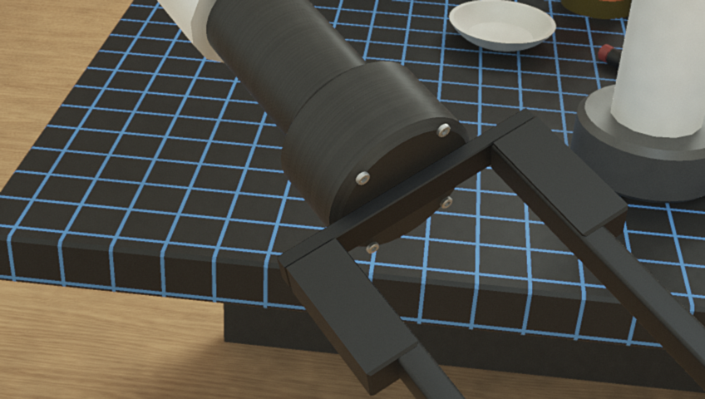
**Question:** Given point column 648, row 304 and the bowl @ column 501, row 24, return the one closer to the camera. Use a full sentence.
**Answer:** In this photo, of point column 648, row 304 and the bowl @ column 501, row 24, the one closer to the camera is point column 648, row 304.

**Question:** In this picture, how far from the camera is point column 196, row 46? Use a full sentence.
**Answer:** Along the camera's viewing axis, point column 196, row 46 is 46.3 cm out.

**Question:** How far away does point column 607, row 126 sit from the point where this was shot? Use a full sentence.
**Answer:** The estimated depth of point column 607, row 126 from the camera is 64.7 cm.

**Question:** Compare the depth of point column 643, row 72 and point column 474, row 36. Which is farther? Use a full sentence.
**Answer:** Of point column 643, row 72 and point column 474, row 36, the more distant from the viewpoint is point column 474, row 36.

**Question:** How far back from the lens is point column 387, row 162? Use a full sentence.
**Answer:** The z-distance from the camera to point column 387, row 162 is 38.7 cm.

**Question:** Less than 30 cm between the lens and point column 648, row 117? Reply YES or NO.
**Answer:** NO

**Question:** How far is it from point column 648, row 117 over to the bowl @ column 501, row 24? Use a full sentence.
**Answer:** The estimated distance from the bowl @ column 501, row 24 to point column 648, row 117 is 22.7 cm.

